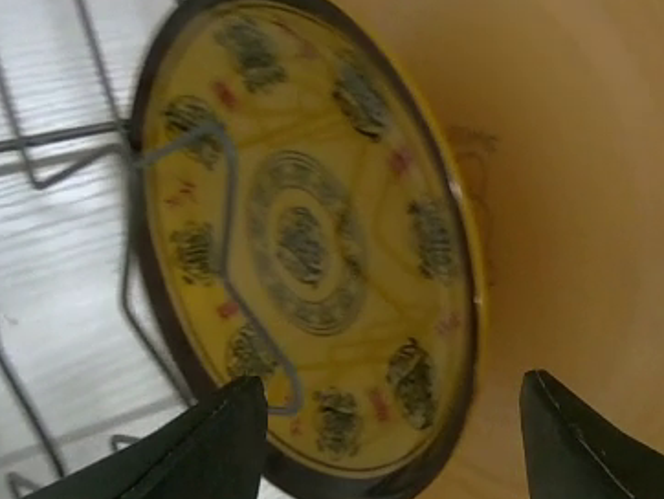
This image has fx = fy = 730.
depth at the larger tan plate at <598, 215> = 15.0 cm
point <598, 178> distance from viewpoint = 14.8 cm
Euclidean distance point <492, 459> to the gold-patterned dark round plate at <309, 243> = 8.0 cm
